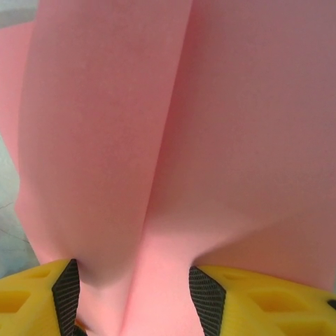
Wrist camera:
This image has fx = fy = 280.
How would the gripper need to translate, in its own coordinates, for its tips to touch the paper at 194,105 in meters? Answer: Right: 0.012 meters; up: 0.058 meters; back: 0.006 meters
